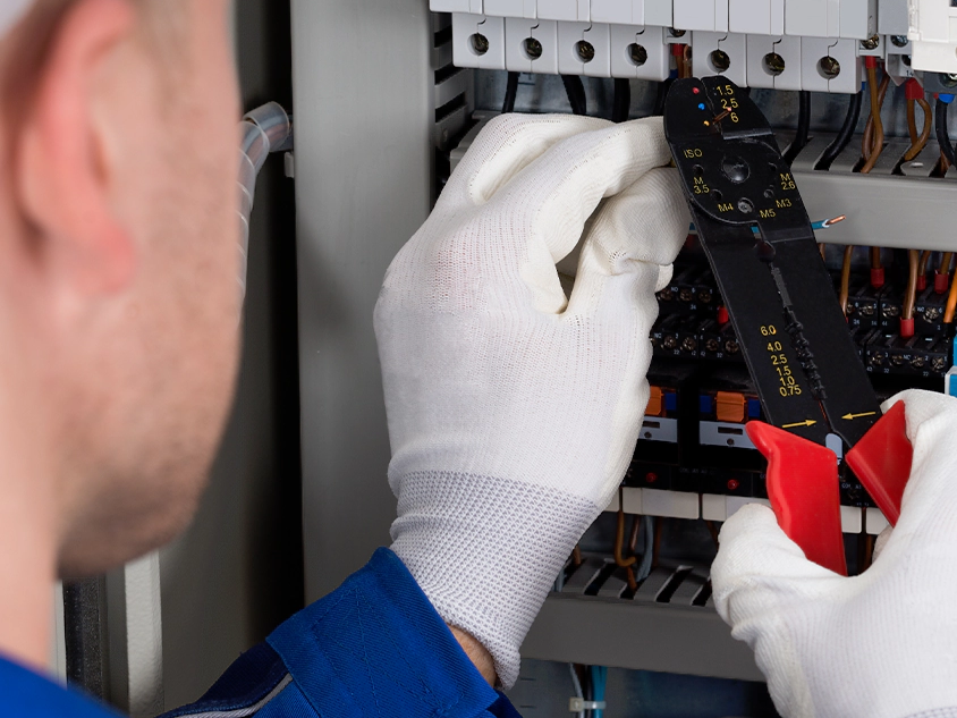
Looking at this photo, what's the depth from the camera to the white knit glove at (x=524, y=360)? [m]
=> 0.794 m
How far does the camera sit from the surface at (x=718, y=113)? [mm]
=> 814 mm
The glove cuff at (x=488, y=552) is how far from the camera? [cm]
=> 78.0 cm
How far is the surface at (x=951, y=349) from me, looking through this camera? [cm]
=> 87.1 cm
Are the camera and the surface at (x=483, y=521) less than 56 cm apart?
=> nope
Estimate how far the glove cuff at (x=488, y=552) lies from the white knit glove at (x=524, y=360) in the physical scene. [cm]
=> 6.5 cm
